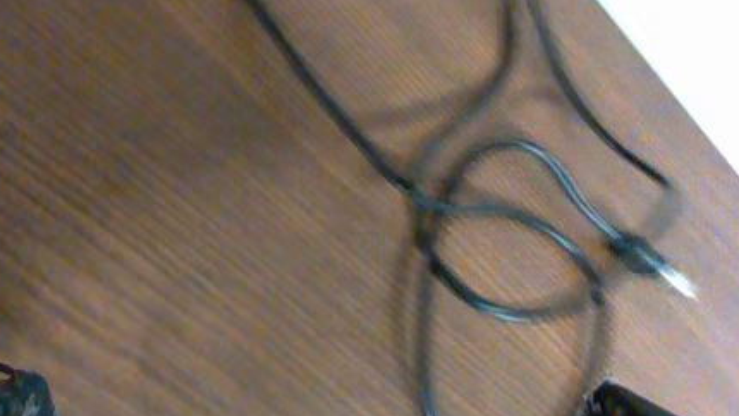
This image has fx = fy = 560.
depth from camera for the surface at column 176, row 54
Answer in cm. Use a full sentence. From the look of it, the surface at column 176, row 54 is 13.2 centimetres from the camera.
Estimate the distance between the camera and the surface at column 641, row 217. Answer in cm. Use a full sentence. Looking through the camera, the surface at column 641, row 217 is about 21.8 centimetres away.
what depth is the surface at column 21, row 389 at
Answer in cm. Use a full sentence. The photo places the surface at column 21, row 389 at a depth of 8.2 centimetres.
Depth estimate for the surface at column 344, row 107, please. Answer in cm. Use a full sentence. Along the camera's viewing axis, the surface at column 344, row 107 is 15.5 centimetres out.
Give the depth of the surface at column 420, row 287 relative to the camera. Answer in cm. Use a full sentence. The surface at column 420, row 287 has a depth from the camera of 15.8 centimetres.
What is the Euclidean distance between the surface at column 344, row 107 and the surface at column 641, row 217 (cm)? Use a full sentence. The real-world distance between the surface at column 344, row 107 and the surface at column 641, row 217 is approximately 13.1 centimetres.
The surface at column 492, row 50 is how far from the camera (cm)? Use a full sentence. The camera is separated from the surface at column 492, row 50 by 19.1 centimetres.
The surface at column 490, row 324 is how far from the camera (cm)? Use a full sentence. The z-distance from the camera to the surface at column 490, row 324 is 16.9 centimetres.
